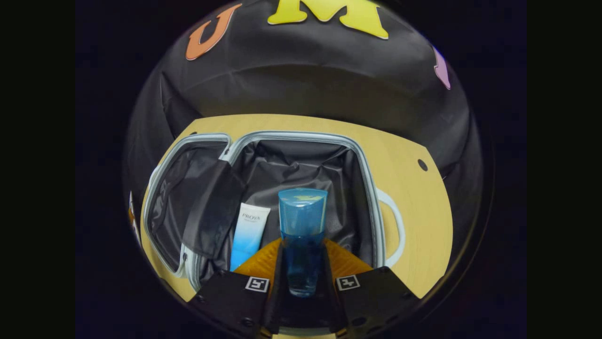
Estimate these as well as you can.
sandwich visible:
No
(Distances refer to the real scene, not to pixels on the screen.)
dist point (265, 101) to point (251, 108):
2.3 in
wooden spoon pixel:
Not in the image
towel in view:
No
